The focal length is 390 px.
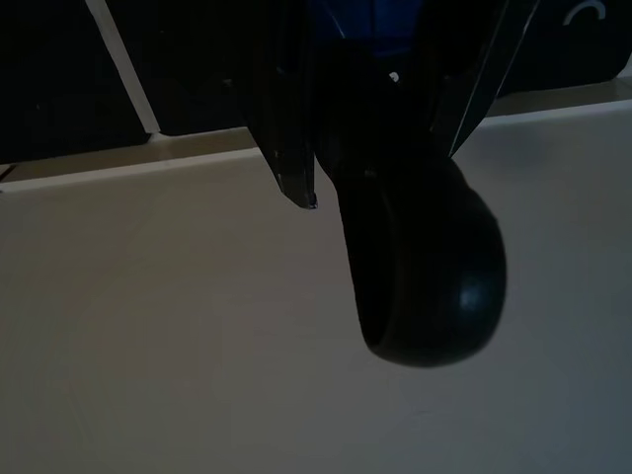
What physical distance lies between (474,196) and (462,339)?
0.024 meters

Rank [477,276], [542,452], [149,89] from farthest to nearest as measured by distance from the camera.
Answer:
[149,89], [542,452], [477,276]

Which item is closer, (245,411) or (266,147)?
(266,147)

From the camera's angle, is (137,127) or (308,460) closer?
(308,460)

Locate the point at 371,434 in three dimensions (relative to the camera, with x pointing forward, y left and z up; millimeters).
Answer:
(357, -50, -175)

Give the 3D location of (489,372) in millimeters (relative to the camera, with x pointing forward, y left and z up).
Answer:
(380, -167, -125)

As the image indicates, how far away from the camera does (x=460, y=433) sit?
0.348m

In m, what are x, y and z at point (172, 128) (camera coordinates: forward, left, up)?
(0.753, 0.280, 0.223)

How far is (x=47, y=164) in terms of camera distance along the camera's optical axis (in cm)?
79.3

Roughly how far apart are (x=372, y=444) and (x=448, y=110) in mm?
348

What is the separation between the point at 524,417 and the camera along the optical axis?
0.350m

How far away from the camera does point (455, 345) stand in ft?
0.202

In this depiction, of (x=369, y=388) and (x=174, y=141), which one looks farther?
(x=174, y=141)

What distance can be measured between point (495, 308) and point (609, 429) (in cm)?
38.5

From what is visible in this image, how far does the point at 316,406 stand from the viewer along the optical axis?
15.02 inches

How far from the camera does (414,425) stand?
35.7cm

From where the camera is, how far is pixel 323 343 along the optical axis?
1.396ft

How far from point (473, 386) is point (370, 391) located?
9.8 centimetres

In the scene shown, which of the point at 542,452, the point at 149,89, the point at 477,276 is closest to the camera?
the point at 477,276

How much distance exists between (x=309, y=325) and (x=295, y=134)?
0.388 metres

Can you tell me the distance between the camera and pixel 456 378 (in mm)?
380

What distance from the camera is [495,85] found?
68mm

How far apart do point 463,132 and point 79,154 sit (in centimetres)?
90.0
